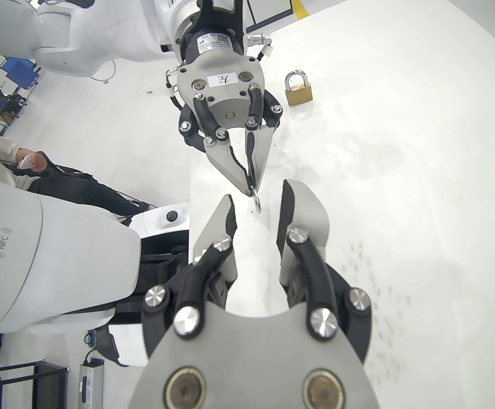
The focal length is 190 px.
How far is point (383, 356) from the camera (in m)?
0.18
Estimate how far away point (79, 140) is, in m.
2.23
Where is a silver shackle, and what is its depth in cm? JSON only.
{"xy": [301, 73], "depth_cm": 30.5}
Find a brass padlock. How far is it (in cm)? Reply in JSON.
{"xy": [298, 94], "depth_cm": 32.4}
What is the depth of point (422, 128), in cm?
24.9
